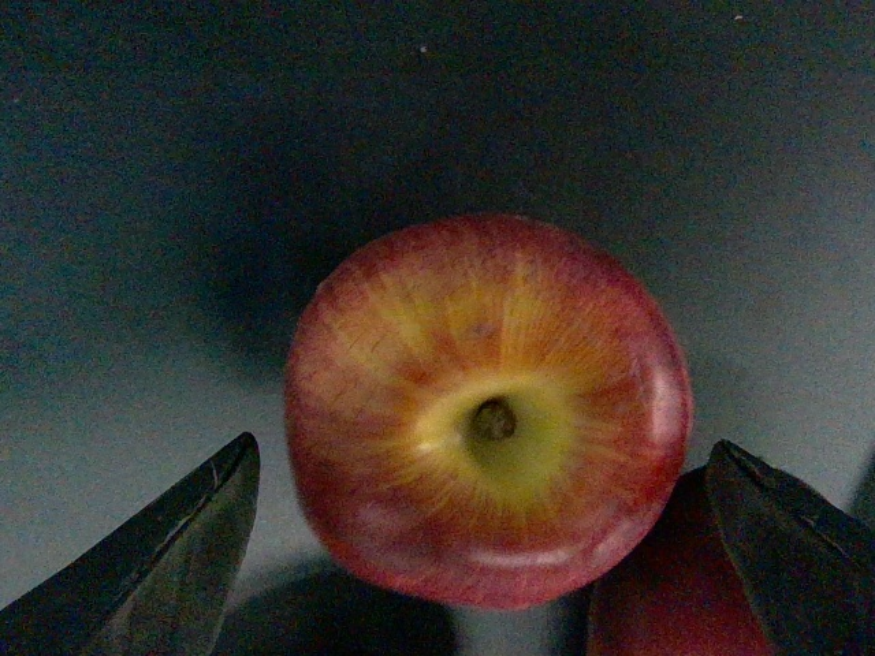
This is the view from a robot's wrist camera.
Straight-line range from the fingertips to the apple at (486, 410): fourteen millimetres.
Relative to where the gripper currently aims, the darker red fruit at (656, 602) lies forty-two millimetres to the right and forty-five millimetres down.
